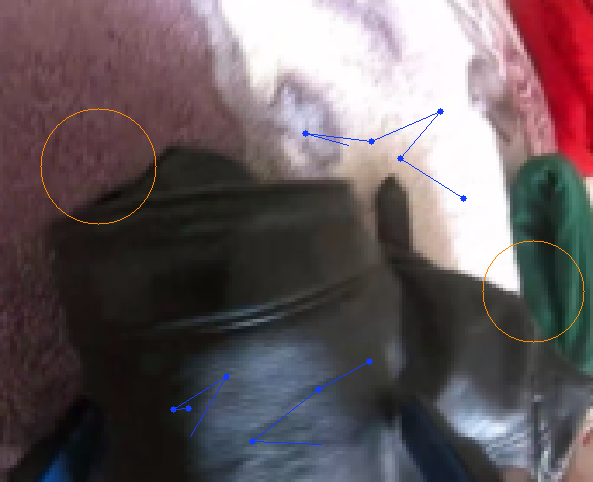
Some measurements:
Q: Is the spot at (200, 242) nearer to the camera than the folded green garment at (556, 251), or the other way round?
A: the spot at (200, 242)
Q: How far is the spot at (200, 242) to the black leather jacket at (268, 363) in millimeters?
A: 36 millimeters
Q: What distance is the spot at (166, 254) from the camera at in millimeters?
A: 93 millimeters
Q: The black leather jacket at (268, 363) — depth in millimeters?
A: 97 millimeters
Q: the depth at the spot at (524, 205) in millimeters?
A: 382 millimeters
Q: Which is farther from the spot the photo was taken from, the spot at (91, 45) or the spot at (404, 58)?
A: the spot at (404, 58)
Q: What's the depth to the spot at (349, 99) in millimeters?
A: 219 millimeters
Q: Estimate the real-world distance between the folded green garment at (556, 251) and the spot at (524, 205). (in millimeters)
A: 64 millimeters
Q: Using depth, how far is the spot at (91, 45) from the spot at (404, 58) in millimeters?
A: 241 millimeters
